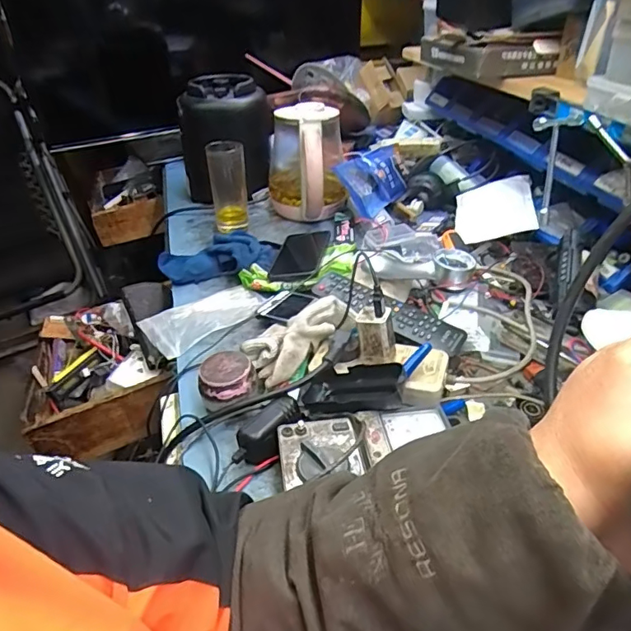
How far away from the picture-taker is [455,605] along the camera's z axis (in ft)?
0.721

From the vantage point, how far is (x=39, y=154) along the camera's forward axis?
180.0 centimetres

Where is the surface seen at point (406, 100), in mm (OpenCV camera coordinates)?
(237, -560, 1335)

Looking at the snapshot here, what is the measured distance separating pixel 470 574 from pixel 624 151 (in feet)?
1.851

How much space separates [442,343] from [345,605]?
39.4 cm

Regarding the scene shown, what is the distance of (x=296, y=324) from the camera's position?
1.971 feet

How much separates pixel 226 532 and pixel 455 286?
0.516m

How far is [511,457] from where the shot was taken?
21.2 centimetres

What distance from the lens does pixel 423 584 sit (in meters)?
0.226

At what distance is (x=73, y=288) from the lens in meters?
1.961

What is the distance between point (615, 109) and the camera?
57.2cm

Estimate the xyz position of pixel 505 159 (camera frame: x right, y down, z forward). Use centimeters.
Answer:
(35.9, -29.5, 97.0)

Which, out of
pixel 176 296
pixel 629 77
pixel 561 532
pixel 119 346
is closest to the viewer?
pixel 561 532

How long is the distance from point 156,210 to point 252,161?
38.1 cm

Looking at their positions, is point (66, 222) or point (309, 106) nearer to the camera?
point (309, 106)

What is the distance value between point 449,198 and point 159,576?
901 millimetres

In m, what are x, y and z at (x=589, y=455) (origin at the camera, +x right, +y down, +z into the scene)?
(0.111, 0.056, 0.208)

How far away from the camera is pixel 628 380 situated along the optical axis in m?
0.209

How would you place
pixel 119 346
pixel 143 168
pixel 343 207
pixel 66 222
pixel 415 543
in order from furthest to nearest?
pixel 66 222 > pixel 143 168 > pixel 343 207 > pixel 119 346 > pixel 415 543

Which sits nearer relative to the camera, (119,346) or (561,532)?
(561,532)

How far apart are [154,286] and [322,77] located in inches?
30.91

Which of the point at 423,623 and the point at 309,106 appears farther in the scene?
the point at 309,106

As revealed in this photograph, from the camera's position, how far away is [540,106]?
0.720 m
